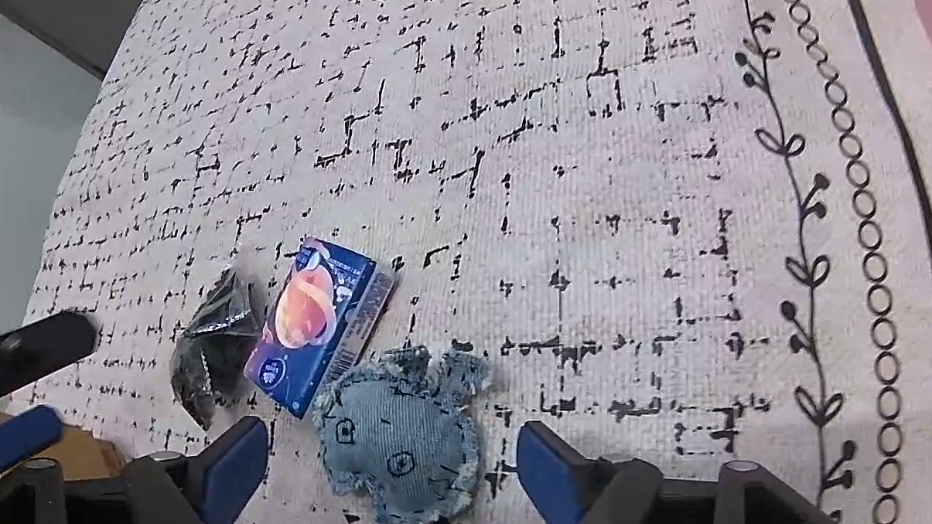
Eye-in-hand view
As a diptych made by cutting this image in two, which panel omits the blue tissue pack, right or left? right
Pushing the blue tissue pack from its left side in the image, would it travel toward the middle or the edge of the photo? the middle
